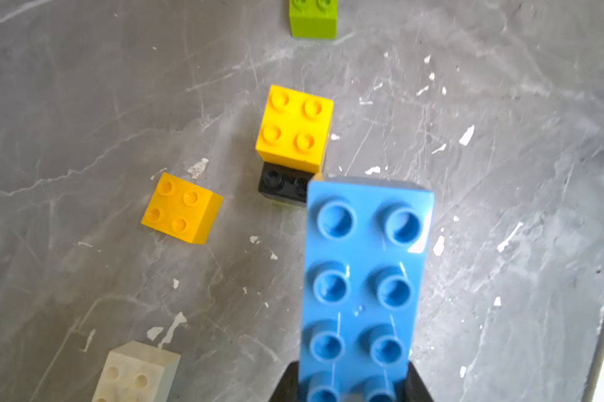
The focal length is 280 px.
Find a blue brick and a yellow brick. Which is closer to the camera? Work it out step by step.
Blue brick: pixel (368, 217), depth ≈ 6.9 cm
Yellow brick: pixel (182, 209), depth ≈ 16.3 cm
Compare the depths: 6.9 < 16.3
Closer to the camera: blue brick
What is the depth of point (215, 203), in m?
0.17
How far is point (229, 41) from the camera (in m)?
0.19
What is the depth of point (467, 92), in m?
0.20
